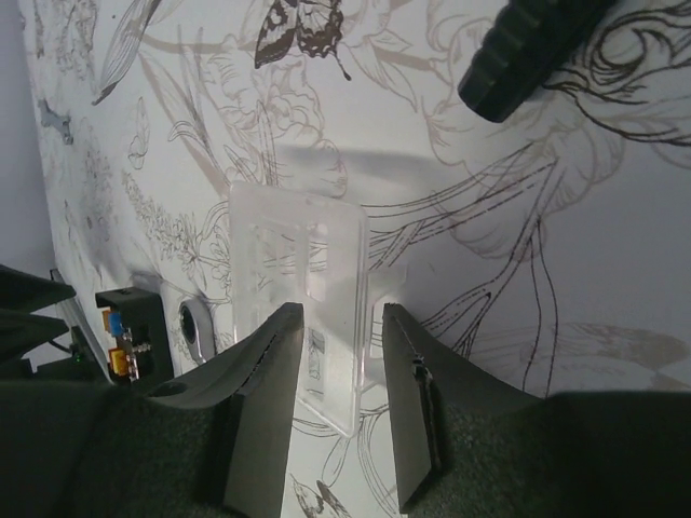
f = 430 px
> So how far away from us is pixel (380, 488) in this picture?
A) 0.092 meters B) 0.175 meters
B
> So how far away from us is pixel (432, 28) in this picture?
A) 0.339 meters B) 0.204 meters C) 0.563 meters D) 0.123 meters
D
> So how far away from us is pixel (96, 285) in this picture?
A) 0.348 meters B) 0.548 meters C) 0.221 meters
B
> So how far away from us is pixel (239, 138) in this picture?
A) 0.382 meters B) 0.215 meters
B
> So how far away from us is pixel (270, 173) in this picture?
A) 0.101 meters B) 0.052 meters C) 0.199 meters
C
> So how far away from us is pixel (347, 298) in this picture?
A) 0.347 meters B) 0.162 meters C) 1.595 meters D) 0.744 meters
B
